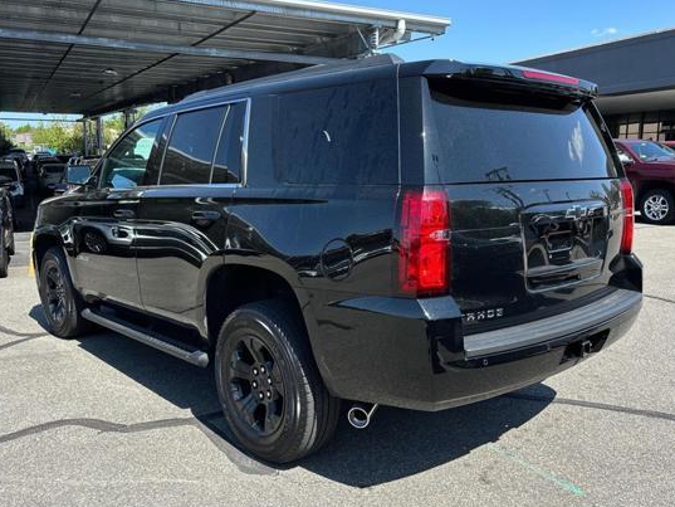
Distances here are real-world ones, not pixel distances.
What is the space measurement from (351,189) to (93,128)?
74.5m

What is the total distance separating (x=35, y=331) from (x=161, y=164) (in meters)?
2.83

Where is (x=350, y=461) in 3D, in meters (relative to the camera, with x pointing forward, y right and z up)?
(3.41, 0.07, -1.13)

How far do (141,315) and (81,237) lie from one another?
3.32 ft

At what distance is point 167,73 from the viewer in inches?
1003

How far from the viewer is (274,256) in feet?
10.3

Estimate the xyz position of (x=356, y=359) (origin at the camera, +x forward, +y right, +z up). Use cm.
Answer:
(283, 9, -48)

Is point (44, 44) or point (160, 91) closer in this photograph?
point (44, 44)

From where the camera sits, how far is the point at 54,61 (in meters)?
22.8

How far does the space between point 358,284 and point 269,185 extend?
2.77 feet

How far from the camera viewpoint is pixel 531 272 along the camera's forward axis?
9.88 ft

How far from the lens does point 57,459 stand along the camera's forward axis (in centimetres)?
343

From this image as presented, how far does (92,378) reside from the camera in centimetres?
472

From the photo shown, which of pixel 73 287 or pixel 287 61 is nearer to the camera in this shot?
pixel 73 287

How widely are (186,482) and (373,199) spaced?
1744mm

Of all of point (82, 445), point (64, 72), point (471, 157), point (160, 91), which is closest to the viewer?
point (471, 157)

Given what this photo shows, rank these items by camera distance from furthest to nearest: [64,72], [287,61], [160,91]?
[160,91] → [64,72] → [287,61]

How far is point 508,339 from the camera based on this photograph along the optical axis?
286 centimetres

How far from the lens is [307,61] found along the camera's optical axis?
59.6ft

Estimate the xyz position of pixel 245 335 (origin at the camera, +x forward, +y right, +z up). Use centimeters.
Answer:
(339, -50, -44)

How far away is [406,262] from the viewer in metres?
2.65

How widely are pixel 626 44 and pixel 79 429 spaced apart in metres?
25.0

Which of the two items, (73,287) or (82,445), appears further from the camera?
(73,287)
